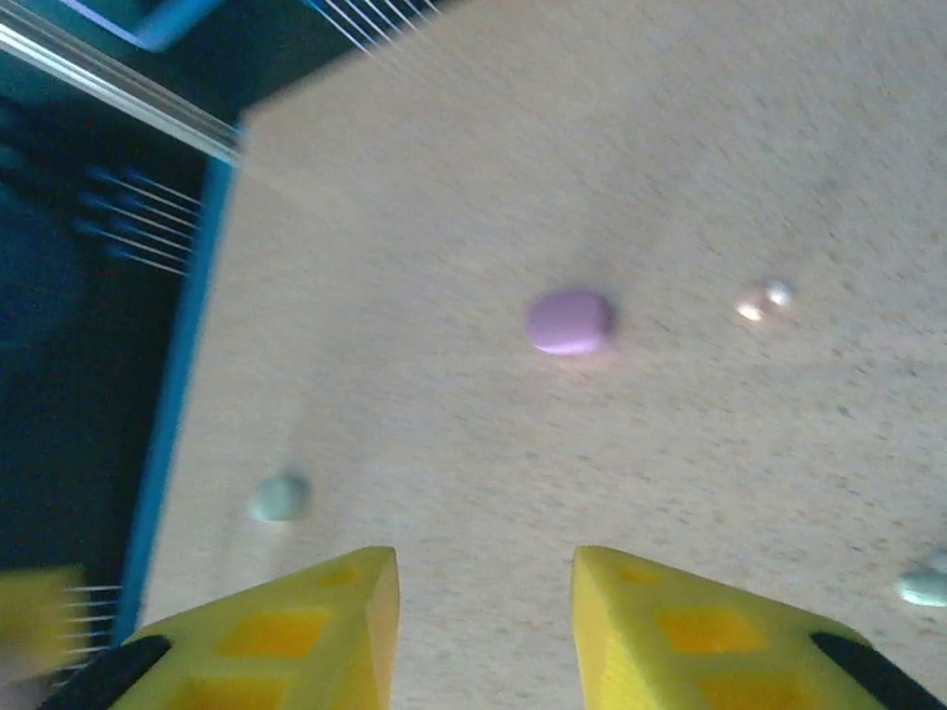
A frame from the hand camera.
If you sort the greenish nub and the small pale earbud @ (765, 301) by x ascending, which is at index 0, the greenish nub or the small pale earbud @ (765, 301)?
the greenish nub
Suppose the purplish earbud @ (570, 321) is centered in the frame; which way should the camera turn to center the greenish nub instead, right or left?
left
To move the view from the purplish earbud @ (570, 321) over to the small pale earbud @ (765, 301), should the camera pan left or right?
right
